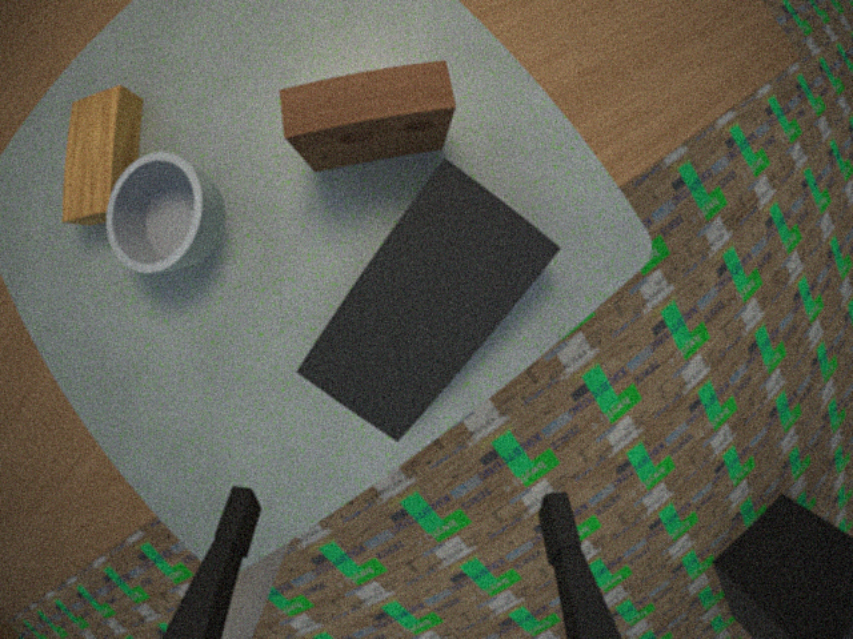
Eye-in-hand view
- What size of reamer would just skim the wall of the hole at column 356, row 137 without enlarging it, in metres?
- Approximately 0.018 m
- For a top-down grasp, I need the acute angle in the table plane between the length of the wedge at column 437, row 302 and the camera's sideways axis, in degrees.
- Approximately 54 degrees
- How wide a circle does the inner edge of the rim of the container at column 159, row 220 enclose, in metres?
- Approximately 0.061 m
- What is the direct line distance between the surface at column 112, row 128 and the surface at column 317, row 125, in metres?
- Approximately 0.159 m
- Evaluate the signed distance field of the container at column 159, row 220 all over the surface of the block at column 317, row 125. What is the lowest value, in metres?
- Approximately 0.059 m
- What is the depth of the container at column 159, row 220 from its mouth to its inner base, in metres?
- Approximately 0.035 m
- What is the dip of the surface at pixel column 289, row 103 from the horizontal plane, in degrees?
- Approximately 0 degrees
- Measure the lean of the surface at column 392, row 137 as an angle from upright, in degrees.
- Approximately 0 degrees
